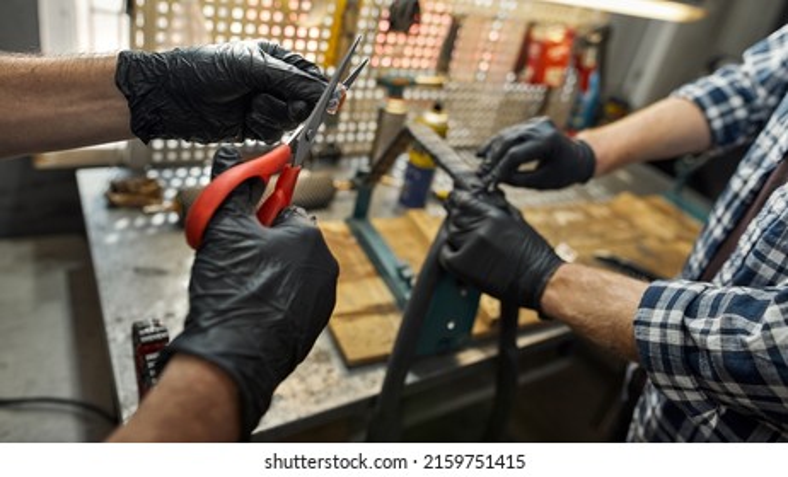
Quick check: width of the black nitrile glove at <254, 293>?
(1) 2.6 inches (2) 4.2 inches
(2) 4.2 inches
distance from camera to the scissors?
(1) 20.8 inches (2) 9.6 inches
(1) 20.8 inches
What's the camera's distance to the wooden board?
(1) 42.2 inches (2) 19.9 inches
(1) 42.2 inches
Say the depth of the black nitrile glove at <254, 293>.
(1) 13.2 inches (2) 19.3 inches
(2) 19.3 inches
